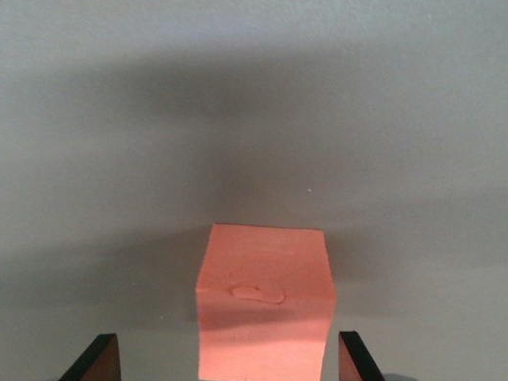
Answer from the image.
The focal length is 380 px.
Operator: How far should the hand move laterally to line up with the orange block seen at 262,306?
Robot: About 1.4 centimeters to the right.
